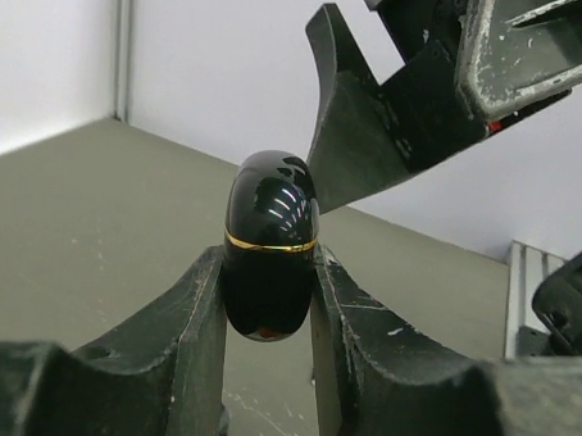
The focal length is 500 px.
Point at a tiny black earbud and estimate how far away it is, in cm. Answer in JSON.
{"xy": [272, 219], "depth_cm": 11.5}
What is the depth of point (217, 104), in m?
0.875
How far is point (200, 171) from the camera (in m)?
0.792
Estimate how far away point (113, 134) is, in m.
0.863
